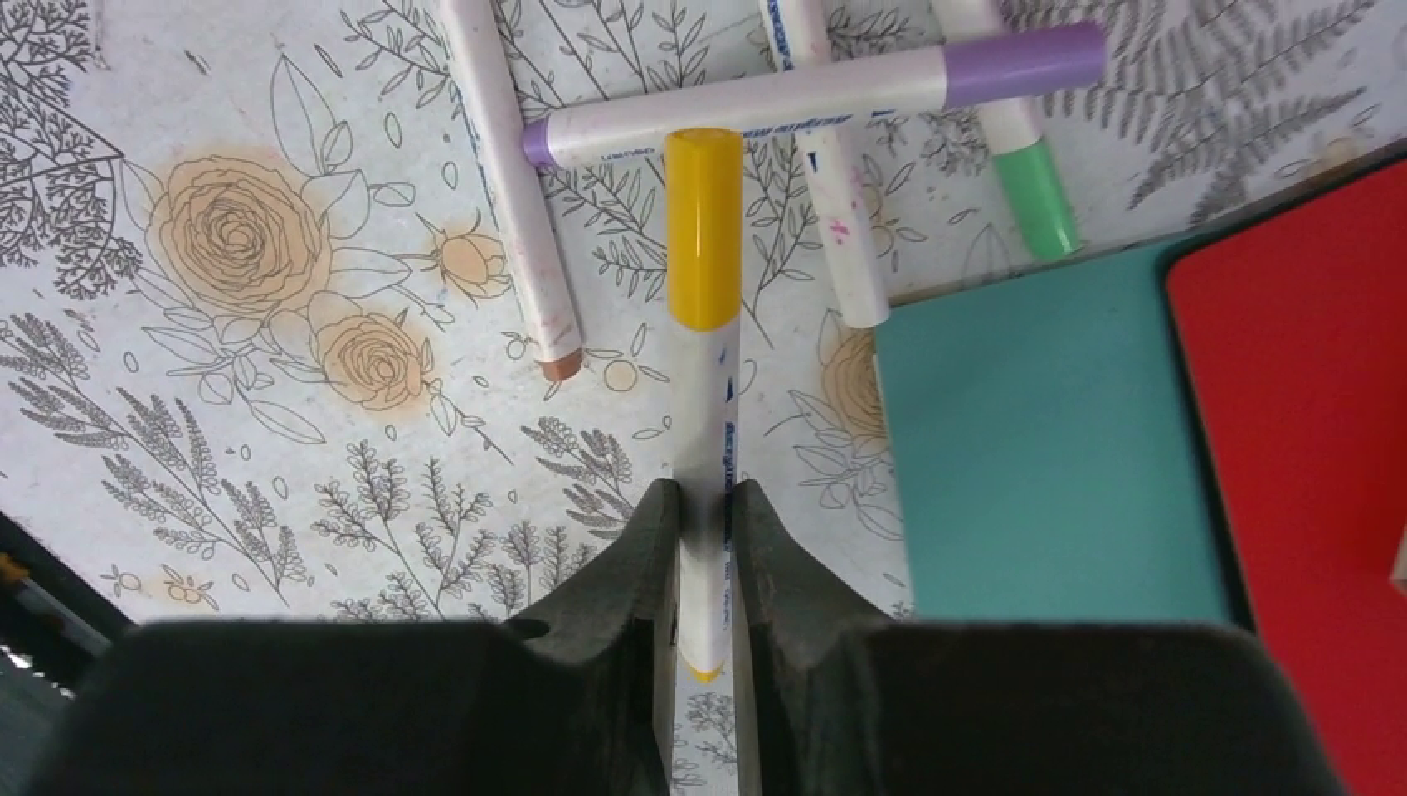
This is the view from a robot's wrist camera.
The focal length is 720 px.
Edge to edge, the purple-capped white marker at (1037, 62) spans 1.2 cm.
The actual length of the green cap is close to 2.9 cm.
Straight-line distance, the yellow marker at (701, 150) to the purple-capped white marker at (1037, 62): 8.6 cm.
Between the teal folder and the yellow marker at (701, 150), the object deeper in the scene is the teal folder.
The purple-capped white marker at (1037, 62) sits 14.5 cm from the camera.
